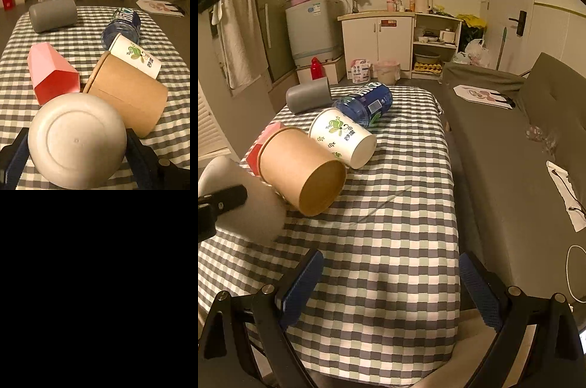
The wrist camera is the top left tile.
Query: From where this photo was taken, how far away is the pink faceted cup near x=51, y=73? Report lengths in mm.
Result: 180 mm.
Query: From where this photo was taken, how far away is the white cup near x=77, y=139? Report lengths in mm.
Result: 89 mm.
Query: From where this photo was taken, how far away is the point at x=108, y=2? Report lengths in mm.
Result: 1609 mm.
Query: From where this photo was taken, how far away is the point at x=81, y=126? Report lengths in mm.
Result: 93 mm.
